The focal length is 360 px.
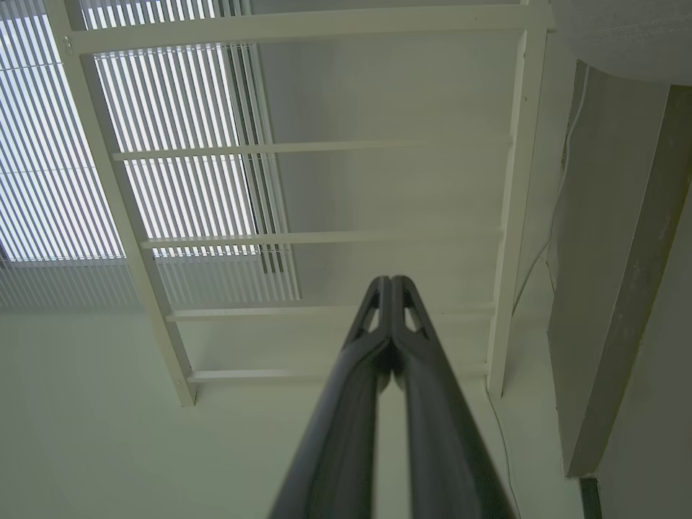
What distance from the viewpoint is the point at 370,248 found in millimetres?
1023

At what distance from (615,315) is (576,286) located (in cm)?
15.4

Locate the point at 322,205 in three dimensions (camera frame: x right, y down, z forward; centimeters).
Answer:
(-6.2, -15.4, 101.3)

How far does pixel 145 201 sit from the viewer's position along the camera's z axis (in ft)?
2.95

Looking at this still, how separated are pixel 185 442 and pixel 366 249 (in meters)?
0.72

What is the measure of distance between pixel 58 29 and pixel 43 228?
2.385ft

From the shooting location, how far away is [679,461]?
1.745ft

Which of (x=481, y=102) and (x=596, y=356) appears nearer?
(x=596, y=356)

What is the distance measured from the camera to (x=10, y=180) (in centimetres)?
109.8

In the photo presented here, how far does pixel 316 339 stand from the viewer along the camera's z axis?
102.6 centimetres

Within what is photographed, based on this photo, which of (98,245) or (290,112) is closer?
(290,112)

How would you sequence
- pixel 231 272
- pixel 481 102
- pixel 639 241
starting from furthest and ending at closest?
pixel 231 272 → pixel 481 102 → pixel 639 241

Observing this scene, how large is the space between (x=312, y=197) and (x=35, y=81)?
793 millimetres

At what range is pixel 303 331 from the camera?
40.98 inches

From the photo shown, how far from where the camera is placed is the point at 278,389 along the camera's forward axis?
39.58 inches

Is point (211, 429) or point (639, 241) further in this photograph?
point (211, 429)

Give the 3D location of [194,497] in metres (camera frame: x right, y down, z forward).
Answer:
(-0.384, 0.609, 0.917)

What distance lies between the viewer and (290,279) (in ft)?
3.44

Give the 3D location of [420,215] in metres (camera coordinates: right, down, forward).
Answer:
(0.216, -0.127, 0.984)

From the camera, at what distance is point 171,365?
965 mm

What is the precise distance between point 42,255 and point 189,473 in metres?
0.85

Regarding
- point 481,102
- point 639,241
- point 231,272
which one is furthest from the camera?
point 231,272

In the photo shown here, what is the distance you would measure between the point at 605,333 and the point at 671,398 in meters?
0.15
